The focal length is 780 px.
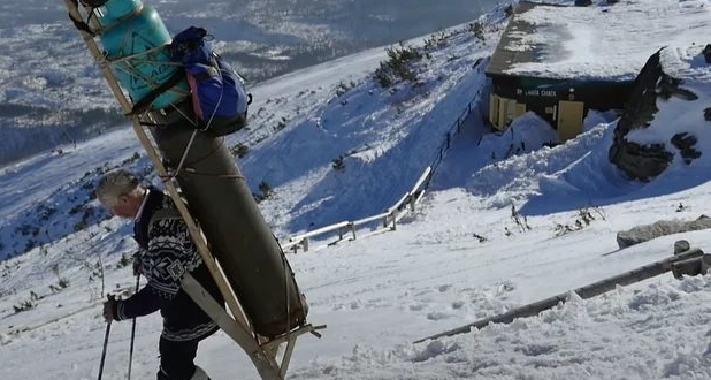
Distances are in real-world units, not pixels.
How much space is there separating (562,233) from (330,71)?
4015 centimetres

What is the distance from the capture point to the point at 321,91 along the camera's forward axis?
132ft

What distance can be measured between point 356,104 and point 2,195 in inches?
770

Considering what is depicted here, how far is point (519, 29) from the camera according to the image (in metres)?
29.0

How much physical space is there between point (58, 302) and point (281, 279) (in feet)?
36.9

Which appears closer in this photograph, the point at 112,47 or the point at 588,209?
the point at 112,47

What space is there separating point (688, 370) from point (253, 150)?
2743cm

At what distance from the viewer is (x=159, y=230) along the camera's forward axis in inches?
207

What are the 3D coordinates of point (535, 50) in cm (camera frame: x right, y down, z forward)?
(599, -469, 2645)

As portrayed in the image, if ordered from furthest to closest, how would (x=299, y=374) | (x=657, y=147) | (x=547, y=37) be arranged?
(x=547, y=37)
(x=657, y=147)
(x=299, y=374)

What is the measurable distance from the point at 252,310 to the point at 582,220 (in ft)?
27.7

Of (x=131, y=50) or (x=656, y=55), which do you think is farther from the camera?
(x=656, y=55)

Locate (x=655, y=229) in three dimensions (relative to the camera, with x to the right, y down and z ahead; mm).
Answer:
(3337, 431, 9102)

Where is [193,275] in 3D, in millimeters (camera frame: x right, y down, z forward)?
(-1130, 597, 5413)

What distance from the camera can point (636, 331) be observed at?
532 centimetres

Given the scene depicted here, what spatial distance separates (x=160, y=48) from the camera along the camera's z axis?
5.18 m

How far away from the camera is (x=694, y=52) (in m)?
20.0

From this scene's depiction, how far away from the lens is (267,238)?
5562 mm

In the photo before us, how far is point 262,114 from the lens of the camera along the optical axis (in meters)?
39.4

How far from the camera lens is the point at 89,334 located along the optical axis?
32.0ft

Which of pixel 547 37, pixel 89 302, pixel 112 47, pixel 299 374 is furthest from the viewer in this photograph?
pixel 547 37

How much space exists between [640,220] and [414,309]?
5.69m

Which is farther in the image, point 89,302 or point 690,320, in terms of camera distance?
point 89,302
